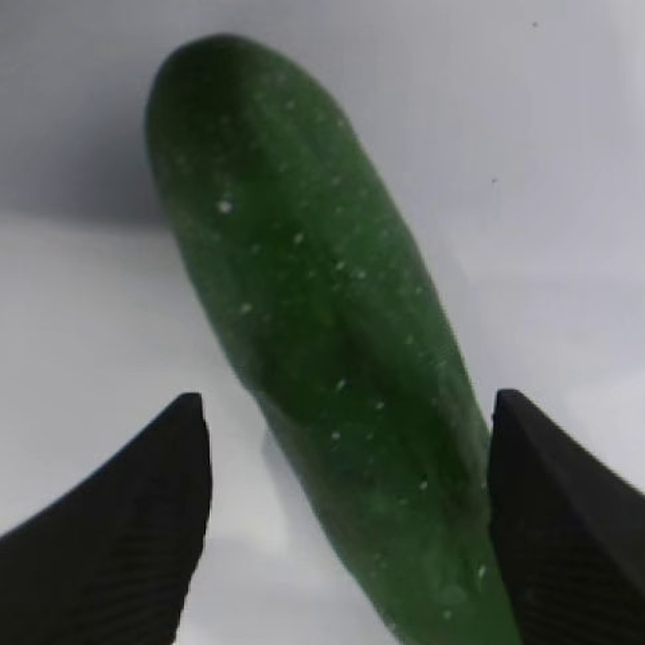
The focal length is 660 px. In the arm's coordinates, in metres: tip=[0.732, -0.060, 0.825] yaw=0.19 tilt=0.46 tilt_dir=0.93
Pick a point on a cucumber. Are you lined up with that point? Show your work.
Cucumber: pixel (317, 294)
Spot straight below the gripper: (348, 437)
Error right in the picture ≈ -0.007 m
Error up in the picture ≈ 0.027 m
Picture right, in the arm's axes = (cos(yaw), sin(yaw)) = (cos(0.19), sin(0.19)) = (0.982, 0.189)
Picture up, in the arm's axes = (-sin(yaw), cos(yaw)) = (-0.189, 0.982)
Move = error right × picture right + error up × picture up = -0.007 × (0.982, 0.189) + 0.027 × (-0.189, 0.982) = (-0.012, 0.025) m
Target = tip + move = (0.732, -0.060) + (-0.012, 0.025) = (0.720, -0.035) m
Distance to move = √((-0.012)² + 0.025²) = 0.028 m
Lined up (within 0.02 m)? 0.028 ≥ 0.02, so no
